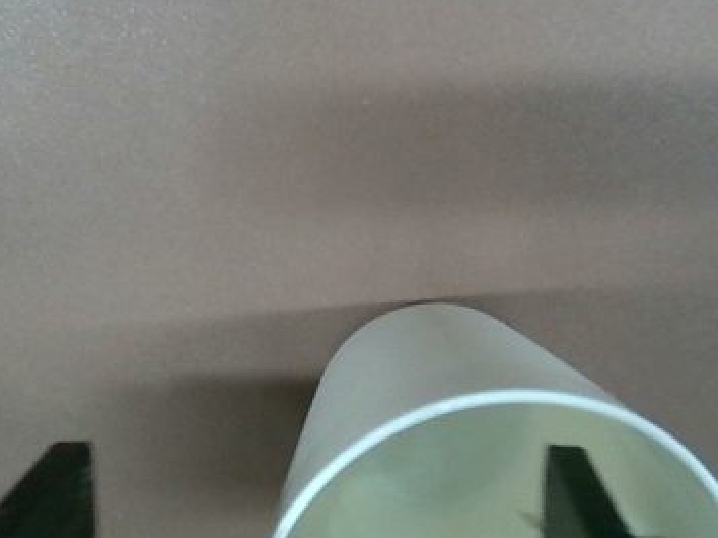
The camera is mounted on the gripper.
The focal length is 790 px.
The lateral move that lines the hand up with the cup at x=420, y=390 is 2 cm to the right.
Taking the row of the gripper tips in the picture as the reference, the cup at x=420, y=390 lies above it.
